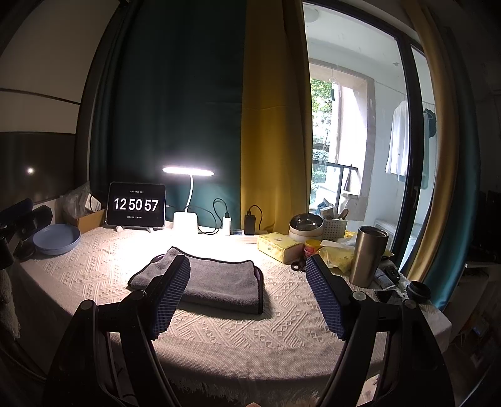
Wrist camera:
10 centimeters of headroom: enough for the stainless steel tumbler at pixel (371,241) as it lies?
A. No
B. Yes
A
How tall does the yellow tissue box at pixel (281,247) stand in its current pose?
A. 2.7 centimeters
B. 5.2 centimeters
B
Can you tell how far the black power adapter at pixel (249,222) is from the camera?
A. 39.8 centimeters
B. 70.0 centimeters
B
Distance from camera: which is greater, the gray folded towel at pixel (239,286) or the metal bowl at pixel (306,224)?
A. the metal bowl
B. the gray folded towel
A
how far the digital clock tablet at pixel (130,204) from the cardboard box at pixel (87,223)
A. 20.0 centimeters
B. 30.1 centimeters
A
